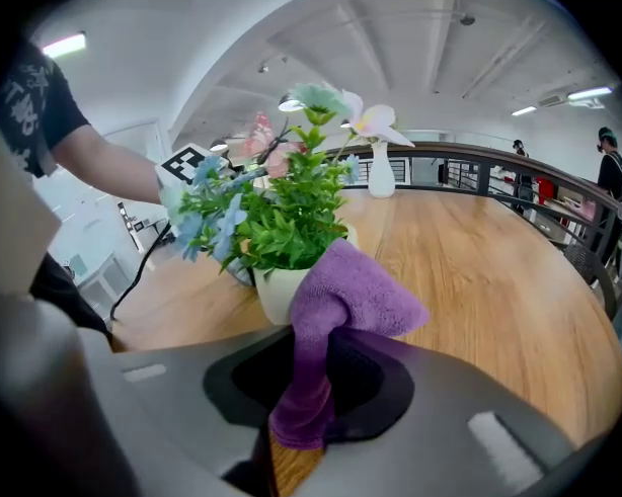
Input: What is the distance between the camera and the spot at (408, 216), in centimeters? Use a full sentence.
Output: The spot at (408, 216) sits 35.5 centimeters from the camera.
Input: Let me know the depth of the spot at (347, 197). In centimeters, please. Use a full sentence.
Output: In this image, the depth of the spot at (347, 197) is roughly 60.5 centimeters.
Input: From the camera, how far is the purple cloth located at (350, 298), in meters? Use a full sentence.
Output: The purple cloth located at (350, 298) sits 0.074 meters from the camera.
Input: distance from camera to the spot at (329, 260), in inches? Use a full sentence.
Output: Relative to the camera, the spot at (329, 260) sits at a depth of 3.1 inches.
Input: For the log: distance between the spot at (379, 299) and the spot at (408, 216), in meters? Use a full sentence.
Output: As the crow flies, the spot at (379, 299) to the spot at (408, 216) is 0.374 meters.
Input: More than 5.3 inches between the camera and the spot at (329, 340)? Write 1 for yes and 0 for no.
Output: 0
